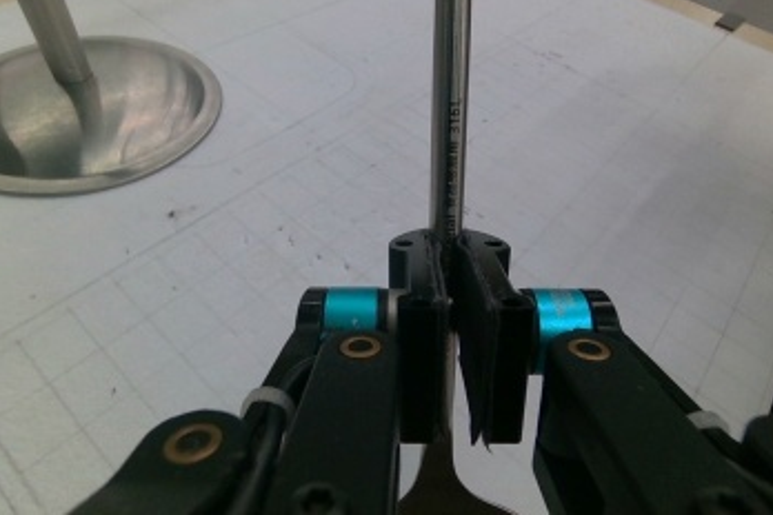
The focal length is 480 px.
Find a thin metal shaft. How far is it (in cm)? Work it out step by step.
Position in the image: (63, 45)
Edges: (36, 37), (73, 20)
Size in pixels = sqrt((73 - 36)**2 + (37 - 20)**2) = 41 px
Physical size ~ 1.9 cm
Depth = focal length * physical size / size in pixels = 480 * 1.9 / 41 = 22.2 cm
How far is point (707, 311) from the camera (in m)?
0.238
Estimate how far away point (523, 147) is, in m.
0.303
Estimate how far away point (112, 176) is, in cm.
24.3
